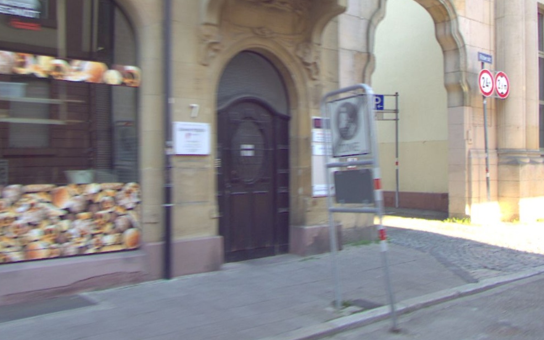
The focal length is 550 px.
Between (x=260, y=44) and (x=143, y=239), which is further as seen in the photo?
(x=260, y=44)

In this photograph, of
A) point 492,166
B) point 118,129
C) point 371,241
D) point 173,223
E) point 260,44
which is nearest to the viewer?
point 173,223

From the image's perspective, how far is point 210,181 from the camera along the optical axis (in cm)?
723

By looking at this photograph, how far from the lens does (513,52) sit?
13043mm

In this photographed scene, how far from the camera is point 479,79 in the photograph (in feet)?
42.0

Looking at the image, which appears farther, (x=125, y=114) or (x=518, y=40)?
(x=518, y=40)

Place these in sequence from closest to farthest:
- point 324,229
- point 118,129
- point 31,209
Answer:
point 31,209, point 118,129, point 324,229

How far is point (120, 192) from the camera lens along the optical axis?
6.63 meters

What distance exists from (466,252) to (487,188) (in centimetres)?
431

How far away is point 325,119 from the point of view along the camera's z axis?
5962mm

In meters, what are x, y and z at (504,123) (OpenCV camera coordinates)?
(5.38, -1.06, 13.19)

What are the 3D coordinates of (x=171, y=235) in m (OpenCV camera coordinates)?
(-1.23, 0.77, 6.64)

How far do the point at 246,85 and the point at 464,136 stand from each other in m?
6.43

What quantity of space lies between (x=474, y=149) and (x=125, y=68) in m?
8.63

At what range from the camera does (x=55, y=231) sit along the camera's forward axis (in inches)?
238

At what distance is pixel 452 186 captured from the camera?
1272 centimetres

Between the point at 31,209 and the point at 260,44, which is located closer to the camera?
the point at 31,209

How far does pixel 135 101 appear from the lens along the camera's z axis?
688 centimetres

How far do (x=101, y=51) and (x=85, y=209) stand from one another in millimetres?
3410

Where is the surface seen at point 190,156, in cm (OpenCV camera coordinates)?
(-106, -17, 703)

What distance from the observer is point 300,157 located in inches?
337

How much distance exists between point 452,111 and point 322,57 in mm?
5156

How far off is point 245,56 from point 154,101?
3541 millimetres
